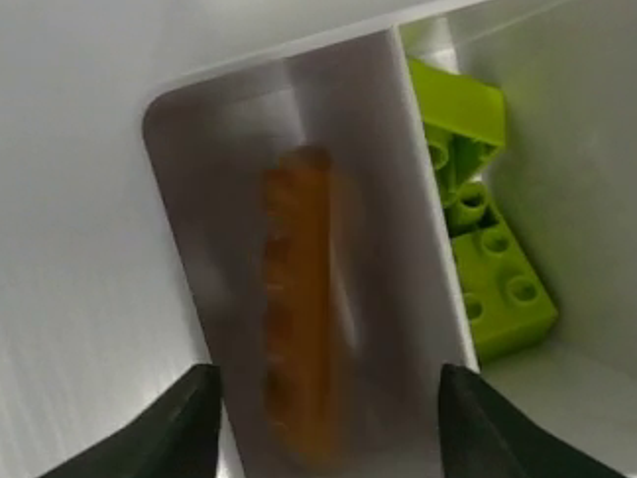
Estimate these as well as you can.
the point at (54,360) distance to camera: 8.4 in
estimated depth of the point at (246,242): 8.7 in
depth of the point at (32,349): 8.3 in
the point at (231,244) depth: 8.7 in
